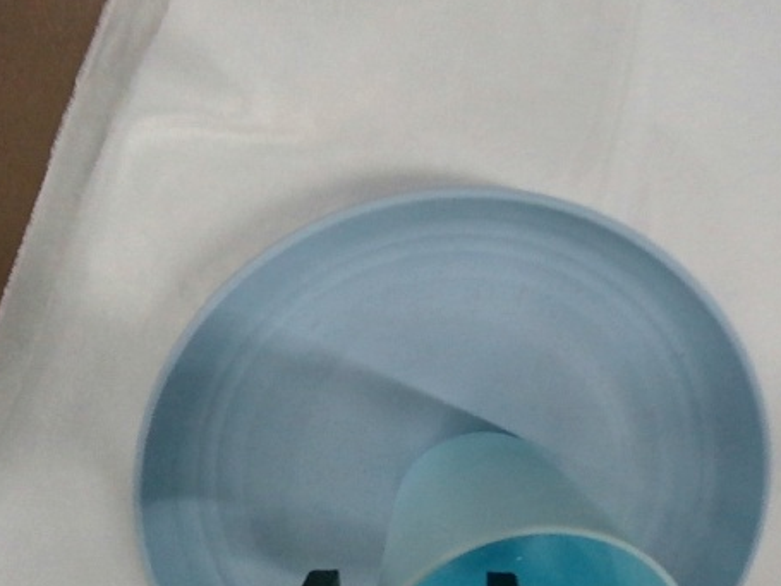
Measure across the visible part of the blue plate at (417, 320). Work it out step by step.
True span ≈ 19.7 cm
Edge pixels: (147, 564), (736, 345)
Span in pixels = √((736 - 147)² + (564 - 345)²) = 628 px
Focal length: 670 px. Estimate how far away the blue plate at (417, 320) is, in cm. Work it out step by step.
Depth = focal length × true span / span in pixels = 670 × 19.7 / 628 = 21.0 cm
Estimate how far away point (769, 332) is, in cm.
22.3
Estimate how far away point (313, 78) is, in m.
0.186
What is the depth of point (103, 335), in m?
0.200
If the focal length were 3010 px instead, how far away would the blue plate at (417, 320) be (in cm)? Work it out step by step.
Depth = focal length × true span / span in pixels = 3010 × 19.7 / 628 = 94.4 cm
